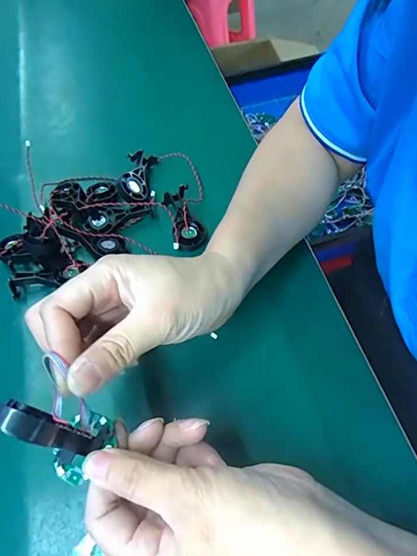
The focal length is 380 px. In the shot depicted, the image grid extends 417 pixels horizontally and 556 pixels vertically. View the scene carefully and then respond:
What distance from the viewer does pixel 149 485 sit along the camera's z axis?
166 millimetres

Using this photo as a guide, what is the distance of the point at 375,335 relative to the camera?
0.371 meters

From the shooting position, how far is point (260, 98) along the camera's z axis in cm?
83.0

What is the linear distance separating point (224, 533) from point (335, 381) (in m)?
0.155

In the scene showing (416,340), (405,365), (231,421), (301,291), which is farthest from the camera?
(405,365)

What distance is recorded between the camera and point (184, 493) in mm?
159

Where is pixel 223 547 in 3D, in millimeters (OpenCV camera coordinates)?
(6, 109, 149)

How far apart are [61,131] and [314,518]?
55.2 cm

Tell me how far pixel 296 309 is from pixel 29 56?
502 millimetres

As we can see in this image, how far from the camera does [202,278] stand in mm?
217

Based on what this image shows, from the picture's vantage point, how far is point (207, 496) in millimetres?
157

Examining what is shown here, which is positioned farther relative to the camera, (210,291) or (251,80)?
(251,80)

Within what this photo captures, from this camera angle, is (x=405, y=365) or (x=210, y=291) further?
(x=405, y=365)

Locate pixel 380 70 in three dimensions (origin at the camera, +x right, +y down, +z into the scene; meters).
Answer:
(0.113, -0.135, 0.251)

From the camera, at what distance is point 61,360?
18.6 centimetres

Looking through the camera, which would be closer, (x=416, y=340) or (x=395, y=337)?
(x=416, y=340)

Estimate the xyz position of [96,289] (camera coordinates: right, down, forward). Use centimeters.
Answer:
(-5.9, 0.7, 20.4)

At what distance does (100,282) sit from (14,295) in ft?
0.501

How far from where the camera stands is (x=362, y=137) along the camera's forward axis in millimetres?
291

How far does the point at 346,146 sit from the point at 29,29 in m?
0.529

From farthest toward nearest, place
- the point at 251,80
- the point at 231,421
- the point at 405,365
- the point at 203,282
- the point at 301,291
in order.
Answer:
the point at 251,80
the point at 405,365
the point at 301,291
the point at 231,421
the point at 203,282

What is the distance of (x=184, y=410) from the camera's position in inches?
10.85
